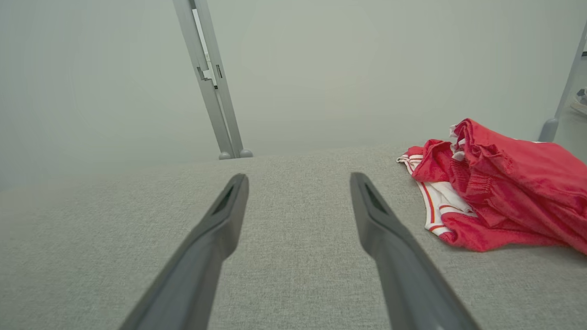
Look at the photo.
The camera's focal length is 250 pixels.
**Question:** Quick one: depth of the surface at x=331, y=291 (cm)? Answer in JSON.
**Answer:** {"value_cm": 22.2}

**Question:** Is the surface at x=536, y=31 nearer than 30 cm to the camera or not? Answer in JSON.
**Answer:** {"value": false}

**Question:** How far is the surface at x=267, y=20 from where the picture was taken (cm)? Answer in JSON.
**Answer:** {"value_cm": 62.4}

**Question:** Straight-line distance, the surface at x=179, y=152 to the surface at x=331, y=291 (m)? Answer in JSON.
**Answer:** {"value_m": 0.732}

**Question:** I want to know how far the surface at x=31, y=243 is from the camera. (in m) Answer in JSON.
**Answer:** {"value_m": 0.323}

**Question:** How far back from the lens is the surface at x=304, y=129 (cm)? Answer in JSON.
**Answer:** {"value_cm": 76.7}

